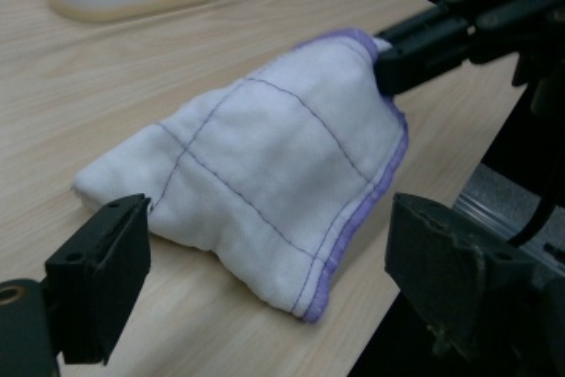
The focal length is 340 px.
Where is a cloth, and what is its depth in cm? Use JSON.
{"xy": [262, 168], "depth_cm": 14.9}
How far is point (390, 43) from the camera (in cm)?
16.9
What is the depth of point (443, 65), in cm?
16.3
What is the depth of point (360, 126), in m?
0.17
